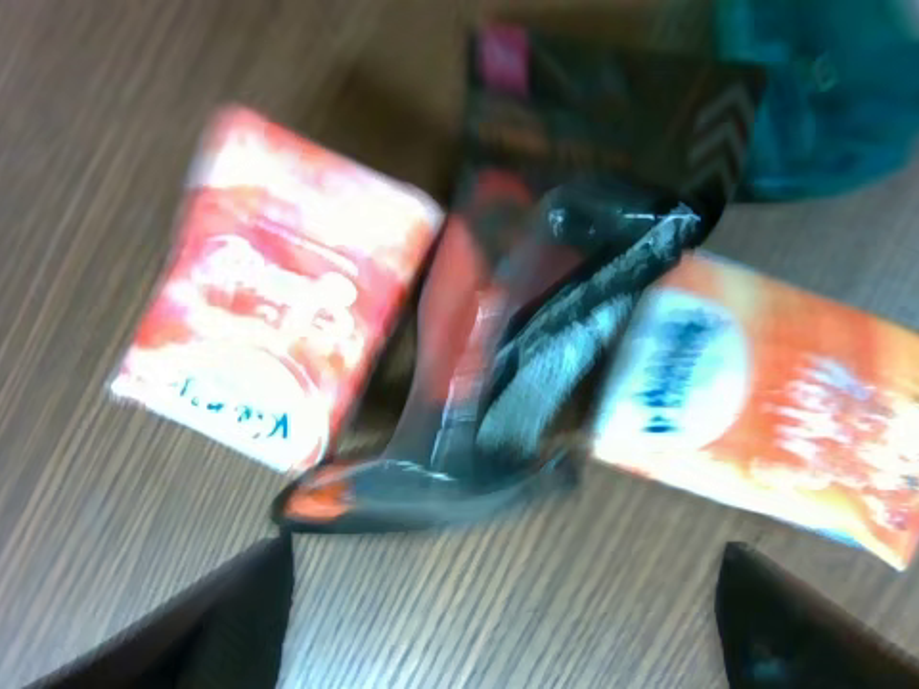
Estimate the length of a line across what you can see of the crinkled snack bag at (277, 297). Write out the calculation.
True span: about 5.1 cm
Endpoints: (177, 250), (380, 346)
Span in the image = sqrt((380 - 177)^2 + (346 - 250)^2) = 225 px
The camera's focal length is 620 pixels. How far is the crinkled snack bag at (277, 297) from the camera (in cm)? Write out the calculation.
Distance from the camera = focal length * true span / span in the image = 620 * 5.1 / 225 = 14.1 cm
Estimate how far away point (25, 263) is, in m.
0.18
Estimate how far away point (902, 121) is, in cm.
11.6
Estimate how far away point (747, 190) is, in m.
0.16
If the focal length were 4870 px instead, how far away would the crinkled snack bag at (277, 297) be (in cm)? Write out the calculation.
Distance from the camera = focal length * true span / span in the image = 4870 * 5.1 / 225 = 110.4 cm
